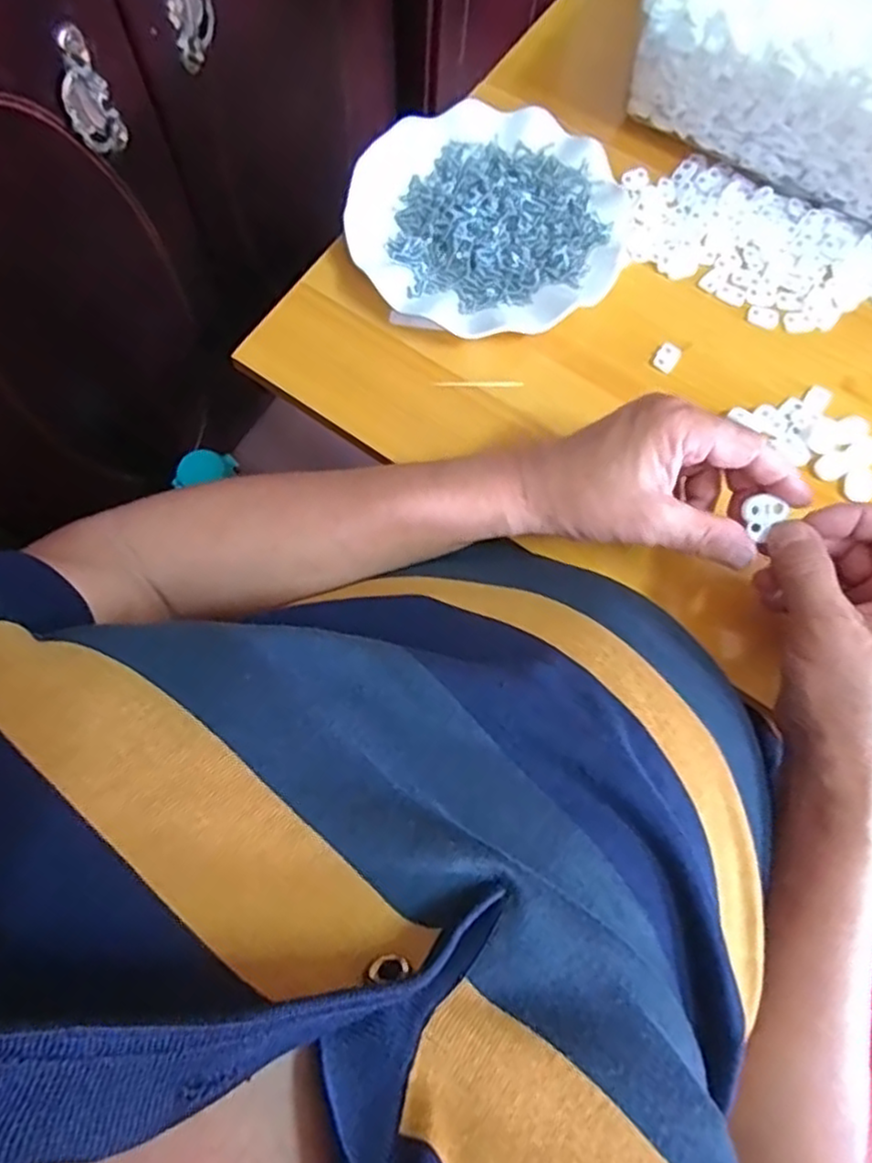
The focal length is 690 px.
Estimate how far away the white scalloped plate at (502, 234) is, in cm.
47.3
